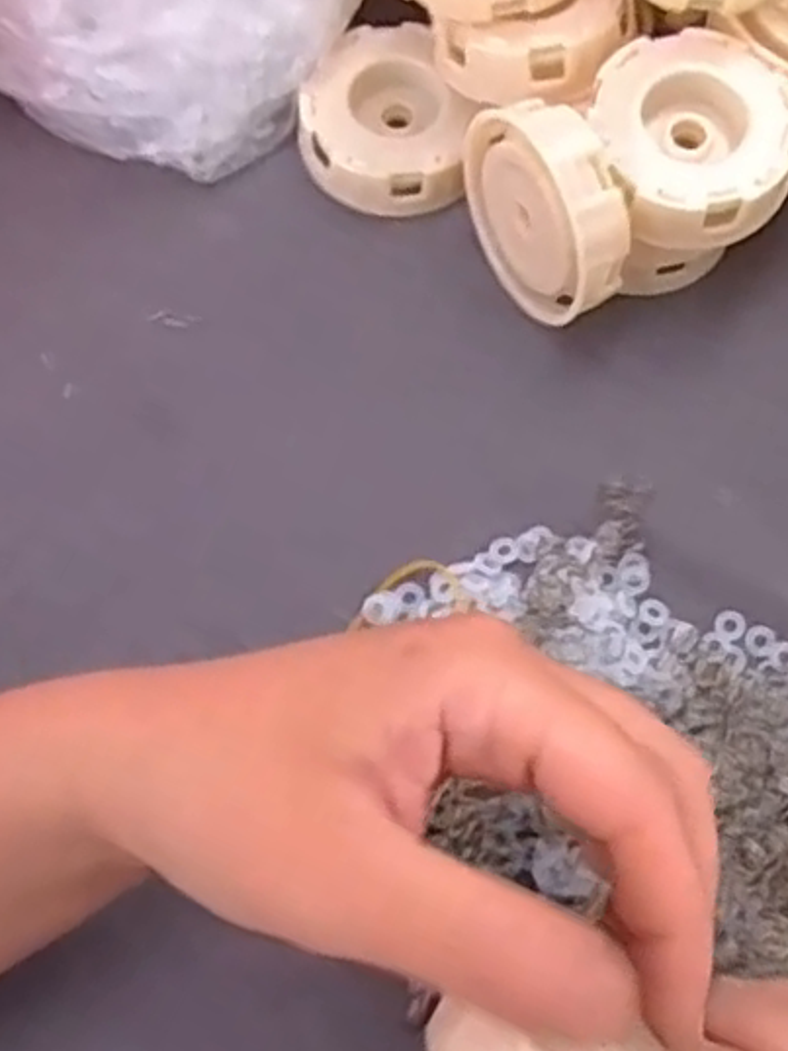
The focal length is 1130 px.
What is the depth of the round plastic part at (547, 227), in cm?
35.4
